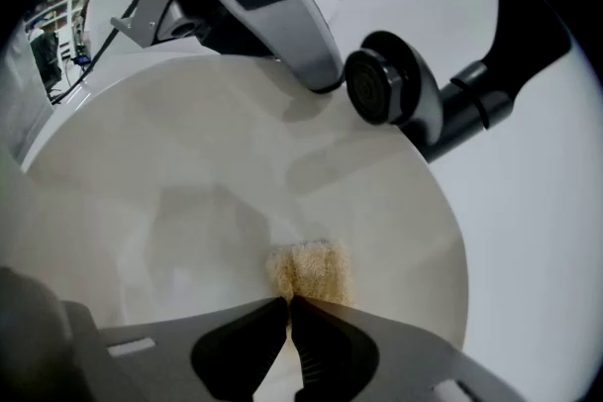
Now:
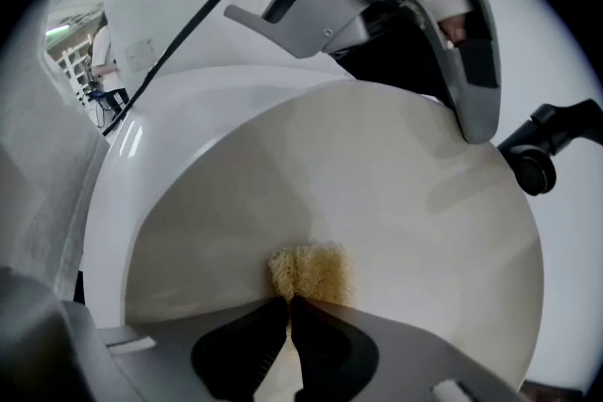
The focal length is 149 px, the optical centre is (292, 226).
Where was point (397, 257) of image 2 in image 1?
[220, 231]
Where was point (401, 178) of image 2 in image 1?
[227, 142]
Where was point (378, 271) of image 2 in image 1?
[200, 243]
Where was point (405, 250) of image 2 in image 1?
[230, 223]
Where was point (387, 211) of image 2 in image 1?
[210, 176]
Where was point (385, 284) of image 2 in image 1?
[208, 260]
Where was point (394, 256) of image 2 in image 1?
[217, 229]
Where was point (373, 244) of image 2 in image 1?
[195, 211]
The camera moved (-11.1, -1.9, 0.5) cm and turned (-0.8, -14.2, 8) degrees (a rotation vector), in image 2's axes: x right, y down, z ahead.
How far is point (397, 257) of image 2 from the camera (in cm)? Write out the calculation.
In image 1: (220, 231)
Lens distortion: too large to triangulate
Depth by eye ~ 10.7 cm
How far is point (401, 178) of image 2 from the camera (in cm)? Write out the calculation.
In image 1: (227, 142)
Lens distortion: too large to triangulate
Depth by eye ~ 9.5 cm
